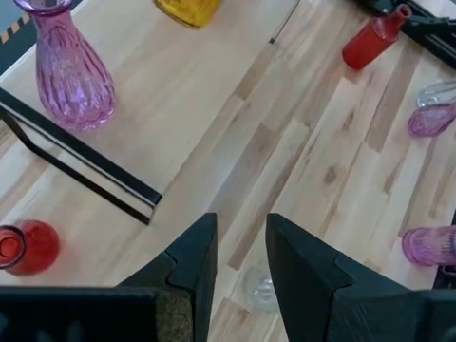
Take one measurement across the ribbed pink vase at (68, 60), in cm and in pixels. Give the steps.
Physical span ≈ 4.7 cm
Edges: (36, 69), (95, 53)
Span in pixels = √((95 - 36)² + (69 - 53)²) = 61 px
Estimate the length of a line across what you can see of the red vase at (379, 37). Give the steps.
Physical span ≈ 5.6 cm
Edges: (367, 23), (388, 47)
Span in pixels = √((388 - 367)² + (47 - 23)²) = 32 px
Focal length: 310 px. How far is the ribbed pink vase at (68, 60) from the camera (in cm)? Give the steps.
Depth = focal length × physical span / span in pixels = 310 × 4.7 / 61 = 23.9 cm
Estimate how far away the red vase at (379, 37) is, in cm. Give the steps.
Depth = focal length × physical span / span in pixels = 310 × 5.6 / 32 = 54.2 cm
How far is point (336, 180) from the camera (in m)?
0.538
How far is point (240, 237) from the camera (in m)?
0.472
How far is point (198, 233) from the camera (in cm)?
8.7
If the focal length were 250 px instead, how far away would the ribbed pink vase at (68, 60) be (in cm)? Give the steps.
Depth = focal length × physical span / span in pixels = 250 × 4.7 / 61 = 19.3 cm
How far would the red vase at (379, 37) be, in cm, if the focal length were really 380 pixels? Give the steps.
Depth = focal length × physical span / span in pixels = 380 × 5.6 / 32 = 66.5 cm
